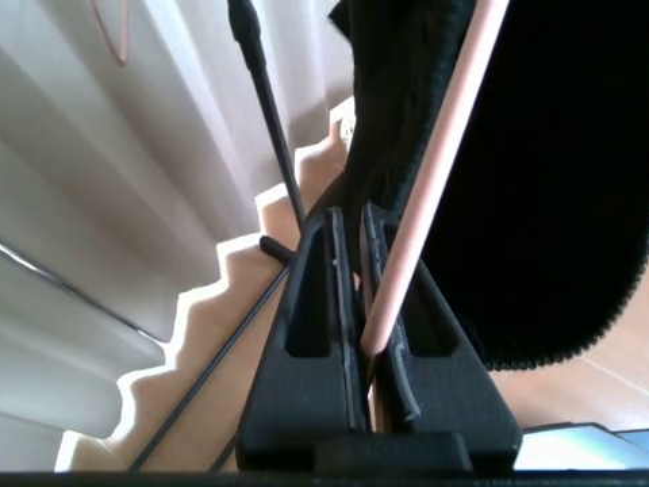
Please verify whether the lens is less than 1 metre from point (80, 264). Yes.
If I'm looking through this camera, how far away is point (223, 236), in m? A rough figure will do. 1.21
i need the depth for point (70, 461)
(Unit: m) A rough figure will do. 1.06
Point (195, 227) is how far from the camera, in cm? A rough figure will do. 108
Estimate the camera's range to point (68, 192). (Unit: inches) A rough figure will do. 29
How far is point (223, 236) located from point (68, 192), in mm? 511
